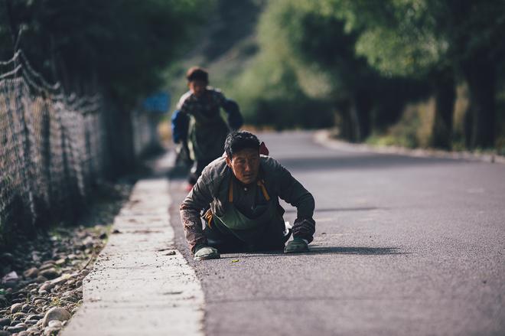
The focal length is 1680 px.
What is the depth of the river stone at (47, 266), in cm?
1763.3
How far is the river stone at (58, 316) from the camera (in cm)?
1169.5
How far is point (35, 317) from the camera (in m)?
12.945
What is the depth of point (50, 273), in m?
16.953
